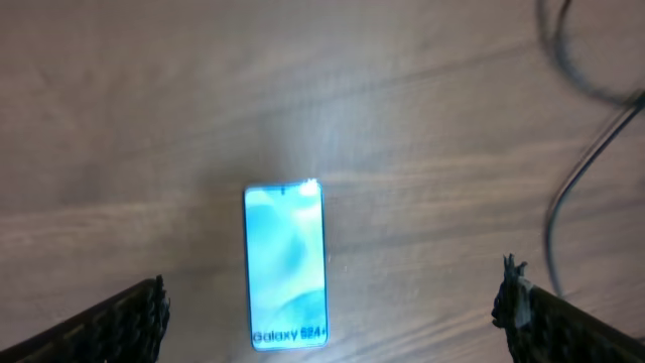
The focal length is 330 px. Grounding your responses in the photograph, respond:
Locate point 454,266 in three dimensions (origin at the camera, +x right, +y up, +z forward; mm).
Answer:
(137, -89, 343)

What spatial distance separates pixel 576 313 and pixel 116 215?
13.32 inches

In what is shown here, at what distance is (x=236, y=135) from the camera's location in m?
0.312

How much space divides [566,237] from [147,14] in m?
0.486

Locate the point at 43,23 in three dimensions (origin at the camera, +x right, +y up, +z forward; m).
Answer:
(-0.249, 0.141, 0.289)

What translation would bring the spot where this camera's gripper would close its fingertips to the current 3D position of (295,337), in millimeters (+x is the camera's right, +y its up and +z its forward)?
(-26, -116, 221)

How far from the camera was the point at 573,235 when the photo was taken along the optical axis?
359mm

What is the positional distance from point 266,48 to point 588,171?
0.369m

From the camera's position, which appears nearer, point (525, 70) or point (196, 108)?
point (196, 108)

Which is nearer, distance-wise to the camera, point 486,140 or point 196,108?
point 196,108

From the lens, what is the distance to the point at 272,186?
31.5cm

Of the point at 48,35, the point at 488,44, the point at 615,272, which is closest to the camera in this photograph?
the point at 48,35

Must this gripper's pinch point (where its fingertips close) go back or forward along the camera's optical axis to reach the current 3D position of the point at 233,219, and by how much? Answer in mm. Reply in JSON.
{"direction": "forward", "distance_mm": 219}

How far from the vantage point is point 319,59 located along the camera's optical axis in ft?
1.049

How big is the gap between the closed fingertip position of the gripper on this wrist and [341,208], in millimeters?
232

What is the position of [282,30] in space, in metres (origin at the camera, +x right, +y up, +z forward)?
(-0.039, 0.146, 0.315)

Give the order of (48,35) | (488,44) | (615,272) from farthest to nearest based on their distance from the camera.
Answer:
(615,272) → (488,44) → (48,35)

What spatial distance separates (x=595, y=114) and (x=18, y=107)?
0.575m

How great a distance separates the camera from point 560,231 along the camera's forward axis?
0.357m

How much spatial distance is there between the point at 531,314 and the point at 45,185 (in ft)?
1.219

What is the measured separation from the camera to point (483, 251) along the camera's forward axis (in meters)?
0.347

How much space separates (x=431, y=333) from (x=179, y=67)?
1.201ft

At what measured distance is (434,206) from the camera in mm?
338

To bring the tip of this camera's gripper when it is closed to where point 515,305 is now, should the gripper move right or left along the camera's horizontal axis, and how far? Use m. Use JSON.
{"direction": "right", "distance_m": 0.048}

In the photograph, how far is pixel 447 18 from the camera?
0.334 m

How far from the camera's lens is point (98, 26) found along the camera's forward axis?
0.295 meters
